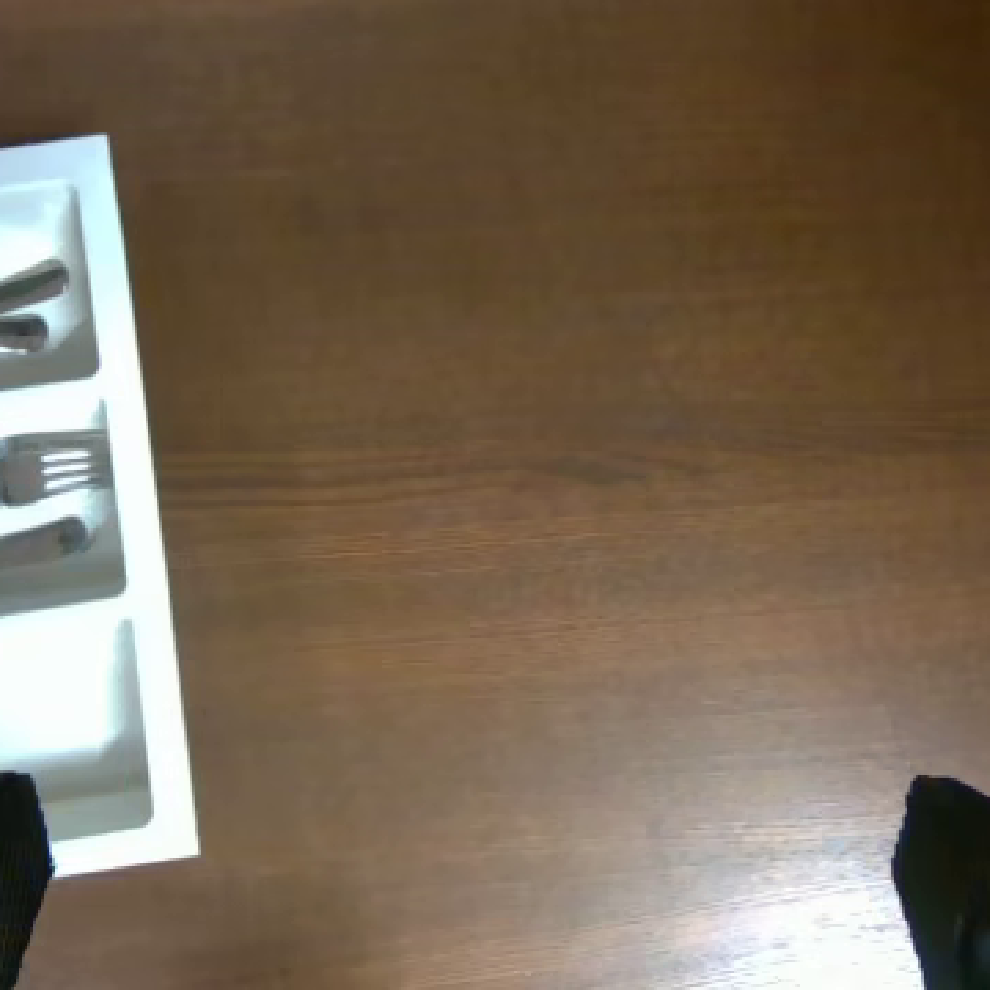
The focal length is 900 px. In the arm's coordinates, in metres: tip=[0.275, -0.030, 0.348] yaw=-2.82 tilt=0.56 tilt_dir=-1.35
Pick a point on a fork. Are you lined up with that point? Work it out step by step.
Fork: pixel (39, 466)
Where the gripper would land: (422, 650)
Offset right in the image ≈ -0.191 m
Offset up in the image ≈ 0.090 m
Image right, in the arm's axes = (cos(yaw), sin(yaw)) = (cos(-2.82), sin(-2.82)) = (-0.949, -0.316)
Image up, in the arm's axes = (-sin(yaw), cos(yaw)) = (0.316, -0.949)
Move = offset right × image right + offset up × image up = -0.191 × (-0.949, -0.316) + 0.090 × (0.316, -0.949) = (0.210, -0.025) m
Target = tip + move = (0.275, -0.030) + (0.210, -0.025) = (0.485, -0.055) m
Distance to move = √(0.210² + (-0.025)²) = 0.211 m
Lined up (within 0.02 m)? 0.211 ≥ 0.02, so no
